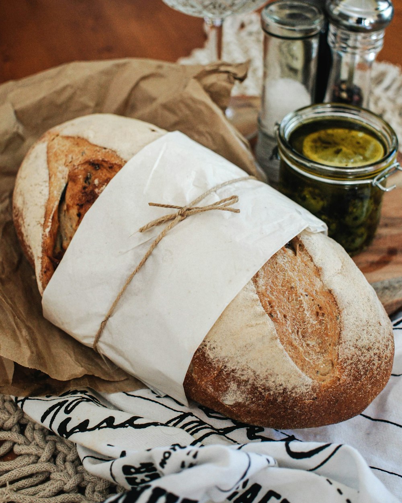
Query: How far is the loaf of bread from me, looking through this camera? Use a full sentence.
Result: In camera coordinates, the loaf of bread has a depth of 51.9 cm.
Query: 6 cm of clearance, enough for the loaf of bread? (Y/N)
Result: N
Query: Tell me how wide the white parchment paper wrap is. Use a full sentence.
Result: The true width of the white parchment paper wrap is 10.9 cm.
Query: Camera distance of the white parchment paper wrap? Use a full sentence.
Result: The white parchment paper wrap sits 53.8 cm from the camera.
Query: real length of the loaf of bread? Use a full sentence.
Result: From one end to the other, the loaf of bread is roughly 26.8 cm.
